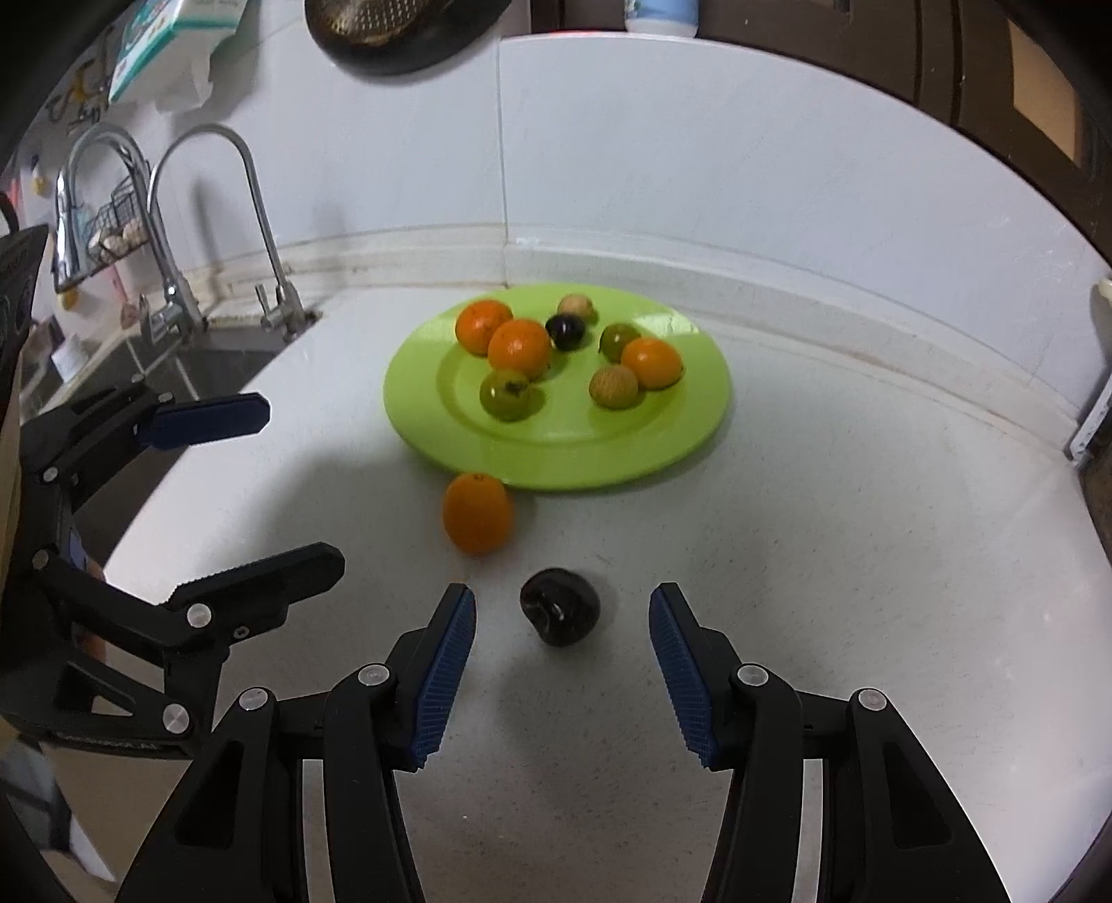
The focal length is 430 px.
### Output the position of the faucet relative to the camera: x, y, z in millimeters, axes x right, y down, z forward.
(-280, -251, 264)

